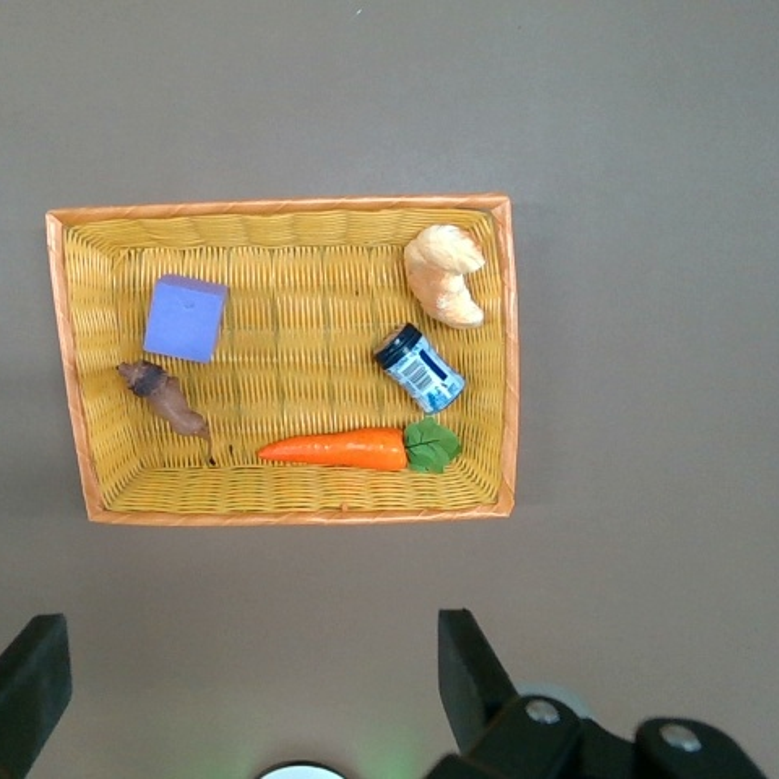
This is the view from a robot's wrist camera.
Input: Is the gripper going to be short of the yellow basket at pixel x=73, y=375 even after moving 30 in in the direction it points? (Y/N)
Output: N.
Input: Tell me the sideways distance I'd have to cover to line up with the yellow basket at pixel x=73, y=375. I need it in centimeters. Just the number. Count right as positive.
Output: -18.3
